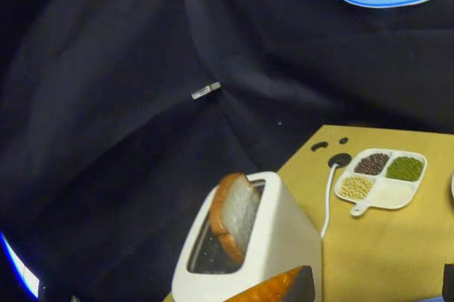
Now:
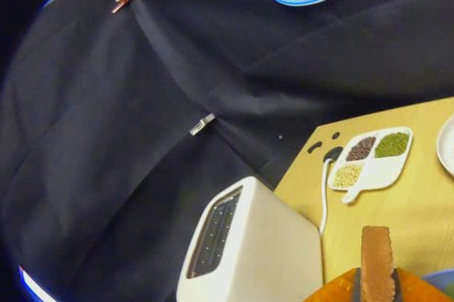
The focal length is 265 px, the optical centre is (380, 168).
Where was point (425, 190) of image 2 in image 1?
[431, 221]
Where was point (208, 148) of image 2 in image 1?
[205, 116]
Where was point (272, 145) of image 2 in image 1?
[268, 129]
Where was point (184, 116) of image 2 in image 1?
[191, 77]
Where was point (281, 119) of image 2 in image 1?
[287, 107]
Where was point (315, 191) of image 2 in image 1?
[318, 193]
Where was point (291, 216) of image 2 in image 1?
[301, 217]
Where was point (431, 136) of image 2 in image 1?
[444, 171]
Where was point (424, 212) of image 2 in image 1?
[426, 241]
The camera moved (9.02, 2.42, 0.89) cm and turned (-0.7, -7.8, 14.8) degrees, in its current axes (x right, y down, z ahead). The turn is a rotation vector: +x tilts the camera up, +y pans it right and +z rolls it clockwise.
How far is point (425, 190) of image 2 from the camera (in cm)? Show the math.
Match in image 1: (431, 221)
Lens distortion: too large to triangulate
Estimated depth ≈ 39.5 cm
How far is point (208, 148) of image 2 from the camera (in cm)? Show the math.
Match in image 1: (205, 116)
Lens distortion: too large to triangulate
Estimated depth ≈ 79.7 cm
